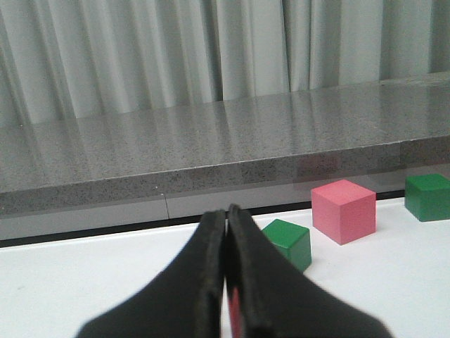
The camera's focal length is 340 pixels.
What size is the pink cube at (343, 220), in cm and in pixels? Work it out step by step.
Real span ≈ 9.3 cm
Edge pixels: (343, 179), (343, 243)
Apparent span = 243 - 179 = 64 px
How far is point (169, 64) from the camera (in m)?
1.114
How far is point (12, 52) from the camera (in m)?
1.063
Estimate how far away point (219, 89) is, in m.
1.167
